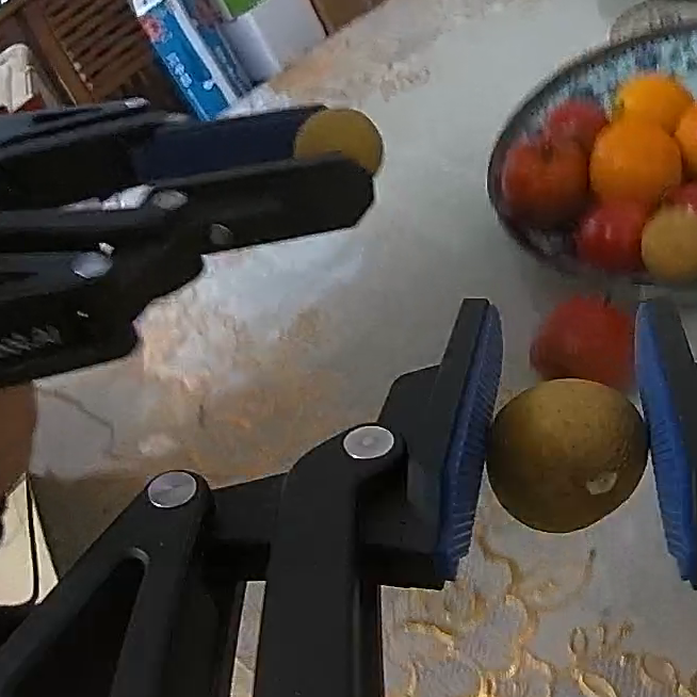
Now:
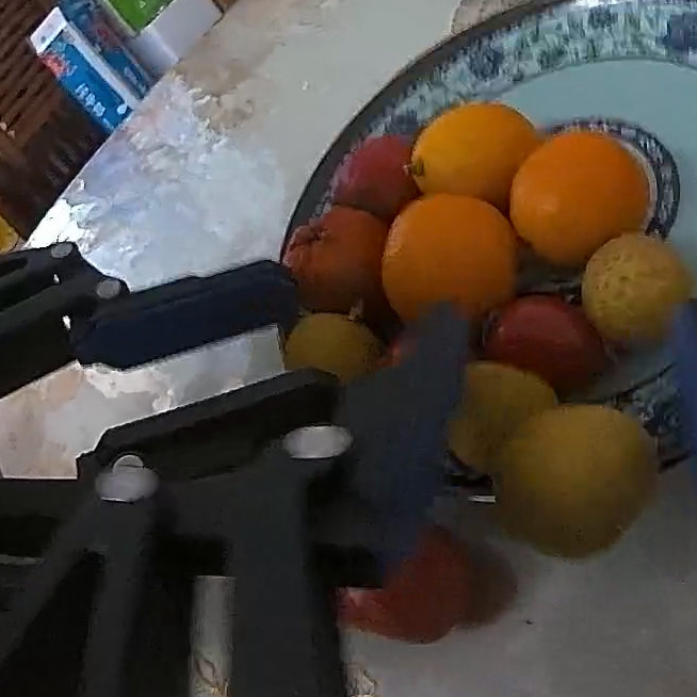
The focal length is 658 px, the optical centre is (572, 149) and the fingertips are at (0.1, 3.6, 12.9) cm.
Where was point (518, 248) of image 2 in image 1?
[681, 162]
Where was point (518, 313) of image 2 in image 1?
[686, 192]
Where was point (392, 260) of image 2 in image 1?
[598, 158]
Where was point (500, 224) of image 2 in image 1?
[672, 144]
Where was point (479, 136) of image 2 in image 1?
[658, 92]
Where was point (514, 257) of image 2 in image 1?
[681, 166]
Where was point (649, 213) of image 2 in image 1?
out of view
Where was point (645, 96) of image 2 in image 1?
out of view
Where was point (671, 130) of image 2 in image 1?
out of view
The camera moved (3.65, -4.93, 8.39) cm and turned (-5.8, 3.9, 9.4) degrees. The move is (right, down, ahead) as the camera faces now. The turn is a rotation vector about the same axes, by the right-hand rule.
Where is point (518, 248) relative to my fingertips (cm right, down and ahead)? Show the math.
In image 1: (681, 162)
Lens distortion: small
With the camera's turn undone = (681, 162) rotated by (5.8, -3.9, -9.4) degrees = (631, 81)
Disparity in y = 81 − 248 = -167 px
Pixels from centre = 81 − 149 = -68 px
Depth = (focal length × move down − pixels from centre × move ahead) ÷ disparity = (658 × (-4.93) − (-68) × 8.39) ÷ (-167) = (-3243.94 − (-570.52)) ÷ (-167) = -2673.42 ÷ (-167) = 16.0 cm
Right of the camera = (x − centre x) × depth ÷ focal length = (518 − 572) × 16.0 ÷ 658 = -1.3 cm
Down from the camera = (y − centre y) × depth ÷ focal length = (248 − 149) × 16.0 ÷ 658 = 2.4 cm
From the fingertips = (right, down, depth) − fingertips = (-1.3, 2.4, 16.0) − (0.1, 3.6, 12.9) = (-1.4, -1.2, 3.1) cm
Would the fingertips close on that exact spot? no
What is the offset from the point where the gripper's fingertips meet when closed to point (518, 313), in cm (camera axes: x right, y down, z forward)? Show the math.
In image 1: (686, 192)
Lens distortion: small
With the camera's turn undone = (686, 192) rotated by (5.8, -3.9, -9.4) degrees = (640, 110)
Disparity in y = 110 − 313 = -203 px
Pixels from centre = 110 − 149 = -39 px
Depth = (focal length × move down − pixels from centre × move ahead) ÷ disparity = (658 × (-4.93) − (-39) × 8.39) ÷ (-203) = (-3243.94 − (-327.21)) ÷ (-203) = -2916.73 ÷ (-203) = 14.4 cm
Right of the camera = (x − centre x) × depth ÷ focal length = (518 − 572) × 14.4 ÷ 658 = -1.2 cm
Down from the camera = (y − centre y) × depth ÷ focal length = (313 − 149) × 14.4 ÷ 658 = 3.6 cm
From the fingertips = (right, down, depth) − fingertips = (-1.2, 3.6, 14.4) − (0.1, 3.6, 12.9) = (-1.3, 0.0, 1.5) cm
Would the fingertips close on that exact spot? maybe
